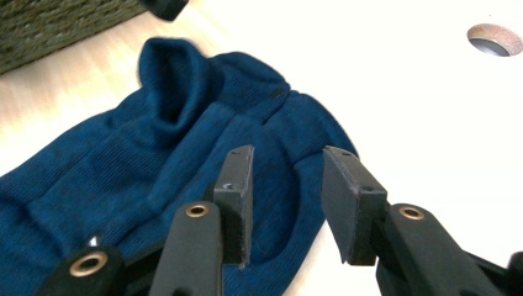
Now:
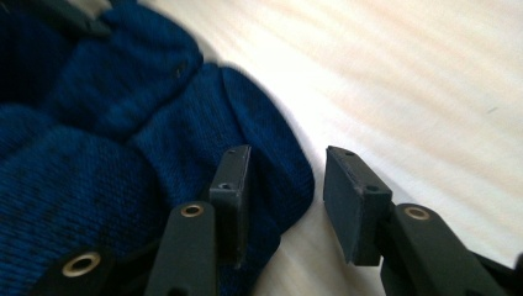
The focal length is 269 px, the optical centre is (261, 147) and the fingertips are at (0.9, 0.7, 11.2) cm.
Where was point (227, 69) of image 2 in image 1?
[302, 94]
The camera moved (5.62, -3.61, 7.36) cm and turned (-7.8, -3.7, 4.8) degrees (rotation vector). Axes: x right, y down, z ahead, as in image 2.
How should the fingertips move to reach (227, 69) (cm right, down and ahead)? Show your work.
In image 1: (302, 94)
Lens distortion: small
Without the rotation = (302, 94) rotated by (7.8, 3.7, -4.8) degrees = (315, 50)
Shift in x = 315 - 227 = 88 px
Pixels from centre = 315 - 261 = 54 px
Depth = (focal length × move right - pixels from centre × move ahead) / shift = (269 × 5.62 - 54 × 7.36) / 88 = (1511.78 - 397.44) / 88 = 1114.34 / 88 = 12.7 cm
Right of the camera = (x - centre x) × depth / focal length = (227 - 261) × 12.7 / 269 = -1.6 cm
Down from the camera = (y - centre y) × depth / focal length = (69 - 147) × 12.7 / 269 = -3.7 cm
From the fingertips = (right, down, depth) - fingertips = (-1.6, -3.7, 12.7) - (0.9, 0.7, 11.2) = (-2.5, -4.4, 1.5) cm
Is that point where the fingertips would close? no
